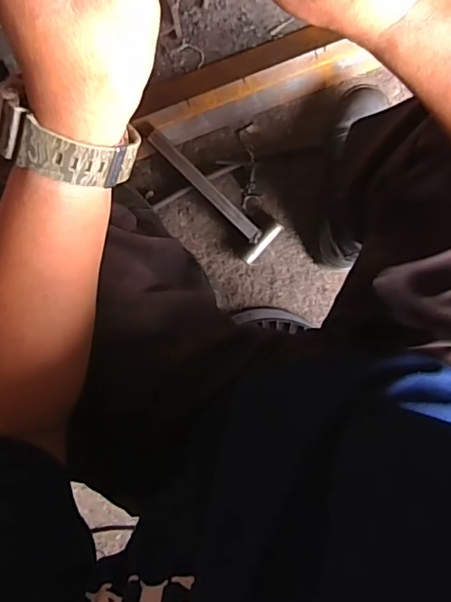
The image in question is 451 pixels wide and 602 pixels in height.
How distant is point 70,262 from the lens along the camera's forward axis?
0.962 feet

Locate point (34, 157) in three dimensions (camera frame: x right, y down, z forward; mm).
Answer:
(-94, -71, 249)

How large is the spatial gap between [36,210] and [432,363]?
12.62 inches

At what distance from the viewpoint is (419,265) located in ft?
1.434

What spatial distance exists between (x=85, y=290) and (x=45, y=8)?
16.2cm

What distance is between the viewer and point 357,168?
602mm

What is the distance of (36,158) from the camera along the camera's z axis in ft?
0.815

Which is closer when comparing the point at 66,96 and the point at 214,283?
the point at 66,96

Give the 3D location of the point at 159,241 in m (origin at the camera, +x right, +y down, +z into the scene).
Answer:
(-0.061, -0.055, 0.467)

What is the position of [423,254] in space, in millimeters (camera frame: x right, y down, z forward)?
(173, -41, 444)

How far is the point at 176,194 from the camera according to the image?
83.5cm

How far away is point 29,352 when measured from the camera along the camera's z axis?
306mm

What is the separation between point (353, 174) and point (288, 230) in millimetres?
253

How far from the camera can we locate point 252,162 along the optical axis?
82.0 cm

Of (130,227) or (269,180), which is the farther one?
(269,180)

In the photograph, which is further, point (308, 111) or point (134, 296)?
point (308, 111)

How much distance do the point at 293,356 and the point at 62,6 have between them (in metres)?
0.366

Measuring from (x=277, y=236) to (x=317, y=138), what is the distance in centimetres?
16.7

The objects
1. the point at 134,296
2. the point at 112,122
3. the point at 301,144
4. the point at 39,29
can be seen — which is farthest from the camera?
the point at 301,144

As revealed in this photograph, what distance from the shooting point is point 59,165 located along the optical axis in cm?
25.0

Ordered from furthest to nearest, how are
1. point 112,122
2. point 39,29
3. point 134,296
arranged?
1. point 134,296
2. point 112,122
3. point 39,29

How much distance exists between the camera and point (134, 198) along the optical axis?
778mm

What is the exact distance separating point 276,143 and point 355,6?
0.584 m
